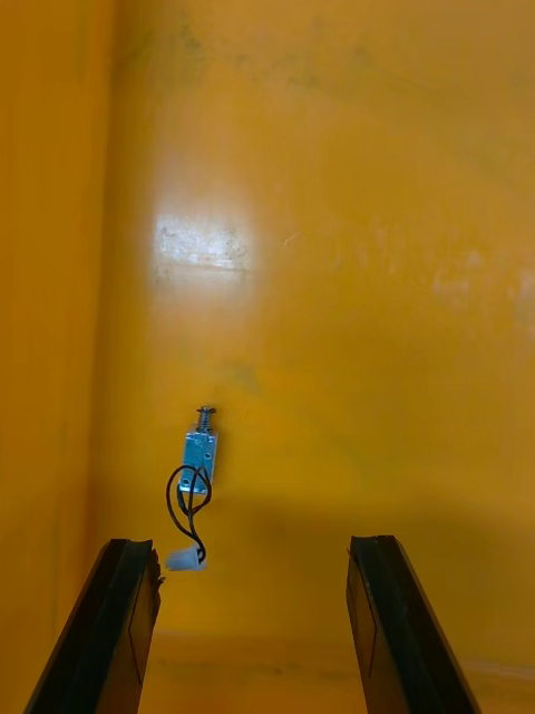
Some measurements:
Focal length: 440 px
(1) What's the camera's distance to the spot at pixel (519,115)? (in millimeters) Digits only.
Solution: 145
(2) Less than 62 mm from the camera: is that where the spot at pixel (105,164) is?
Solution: No.
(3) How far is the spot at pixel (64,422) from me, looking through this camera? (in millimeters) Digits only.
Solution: 141
